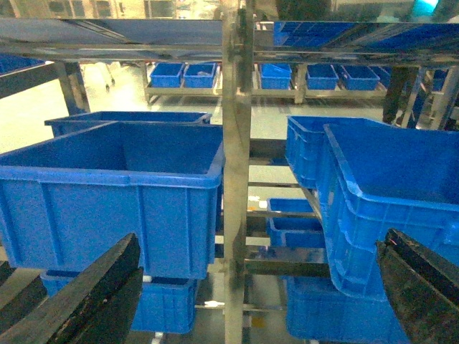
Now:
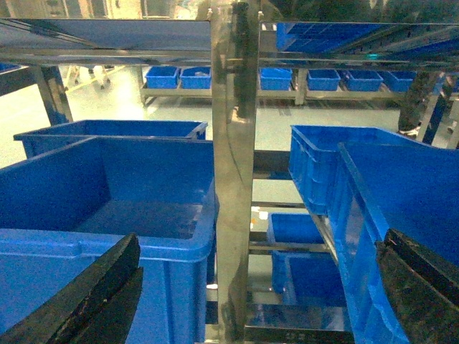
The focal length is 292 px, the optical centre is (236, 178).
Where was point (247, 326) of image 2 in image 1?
[247, 259]
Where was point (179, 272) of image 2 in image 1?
[197, 198]
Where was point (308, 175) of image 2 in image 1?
[300, 155]
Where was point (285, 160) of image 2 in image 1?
[283, 147]
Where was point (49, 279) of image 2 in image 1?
[104, 204]
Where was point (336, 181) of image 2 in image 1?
[322, 156]
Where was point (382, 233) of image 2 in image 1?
[346, 176]
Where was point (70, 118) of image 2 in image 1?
[88, 110]
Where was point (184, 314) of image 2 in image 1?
[200, 234]
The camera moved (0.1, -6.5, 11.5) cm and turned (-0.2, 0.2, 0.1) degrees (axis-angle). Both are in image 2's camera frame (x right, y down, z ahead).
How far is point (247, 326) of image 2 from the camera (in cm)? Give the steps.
In image 1: (247, 259)
Lens distortion: small
Without the rotation = (247, 259) rotated by (0.2, -0.2, -0.1) degrees = (246, 258)
Parallax in y = 258 - 326 = -68 px
Pixels from centre = 258 - 178 = 80 px
Depth = (focal length * move down - pixels from centre * move ahead) / parallax = (292 * (-6.5) - 80 * 11.5) / (-68) = (-1898 - 920) / (-68) = -2818 / (-68) = 41.4 cm
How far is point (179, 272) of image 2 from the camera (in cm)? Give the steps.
In image 1: (197, 198)
Lens distortion: small
Without the rotation = (197, 198) rotated by (0.2, -0.2, -0.1) degrees = (196, 197)
Parallax in y = 197 - 272 = -75 px
Pixels from centre = 197 - 178 = 19 px
Depth = (focal length * move down - pixels from centre * move ahead) / parallax = (292 * (-6.5) - 19 * 11.5) / (-75) = (-1898 - 218.5) / (-75) = -2116.5 / (-75) = 28.2 cm
